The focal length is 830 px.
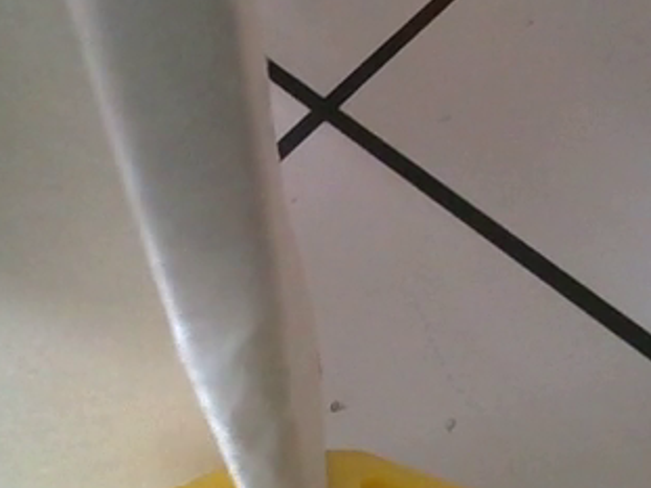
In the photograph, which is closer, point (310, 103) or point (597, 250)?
point (597, 250)

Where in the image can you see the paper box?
(166, 101)

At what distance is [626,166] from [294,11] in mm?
78

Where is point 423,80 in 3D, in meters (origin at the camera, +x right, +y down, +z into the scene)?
(0.020, -0.034, 0.171)

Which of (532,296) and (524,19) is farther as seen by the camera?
(524,19)

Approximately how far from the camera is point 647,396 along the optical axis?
139 mm

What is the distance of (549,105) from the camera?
16.5 centimetres

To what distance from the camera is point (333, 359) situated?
14.6cm

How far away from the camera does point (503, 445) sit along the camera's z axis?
13.8 cm

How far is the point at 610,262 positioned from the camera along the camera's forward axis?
149mm

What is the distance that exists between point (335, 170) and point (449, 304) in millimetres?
35

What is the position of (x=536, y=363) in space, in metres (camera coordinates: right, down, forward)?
(0.036, 0.020, 0.143)

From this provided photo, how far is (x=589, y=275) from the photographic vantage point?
0.149 m

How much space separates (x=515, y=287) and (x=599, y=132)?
3.7 centimetres

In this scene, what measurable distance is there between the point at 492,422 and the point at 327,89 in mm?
75

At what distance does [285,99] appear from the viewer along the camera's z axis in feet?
0.567

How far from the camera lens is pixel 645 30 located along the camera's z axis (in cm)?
17.0
